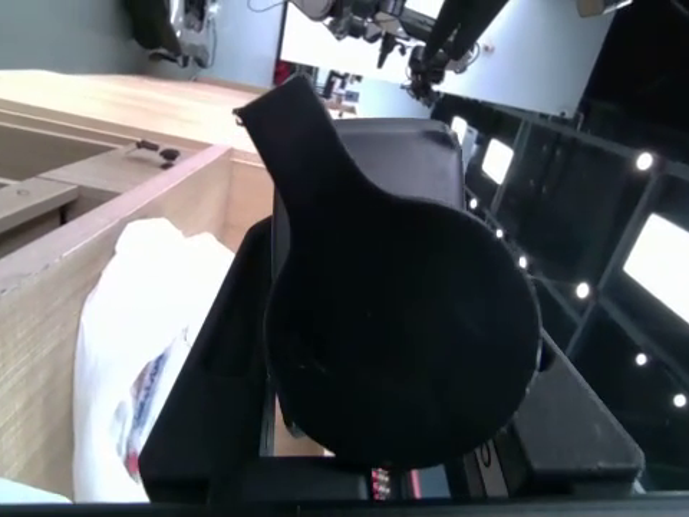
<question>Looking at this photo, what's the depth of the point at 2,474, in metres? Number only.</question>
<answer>0.27</answer>
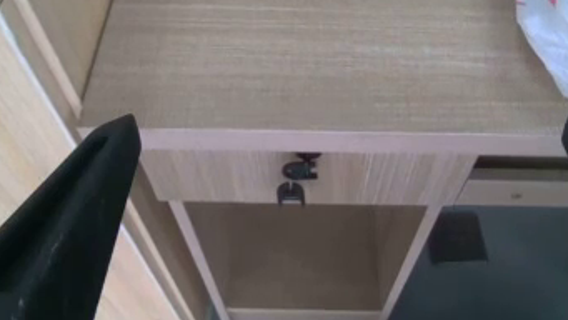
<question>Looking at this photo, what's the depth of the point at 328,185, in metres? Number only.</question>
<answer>0.50</answer>
